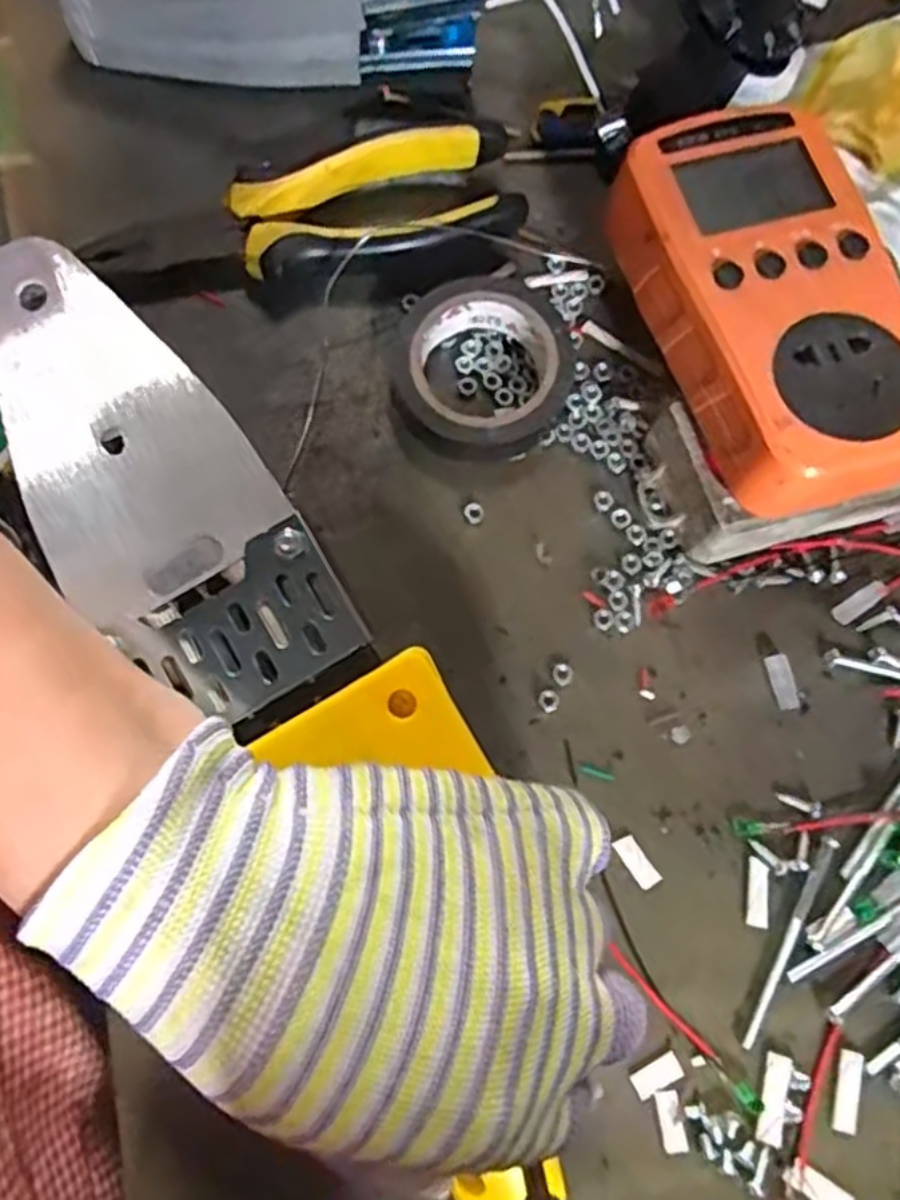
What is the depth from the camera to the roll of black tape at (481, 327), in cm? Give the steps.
Edges: (389, 368), (574, 368)
Physical span across the line of sight: about 6.6 cm
Span in the image = 574 - 389 = 185 px
Focal length: about 850 px
Distance from the camera = focal length * physical span / span in the image = 850 * 6.6 / 185 = 30.3 cm
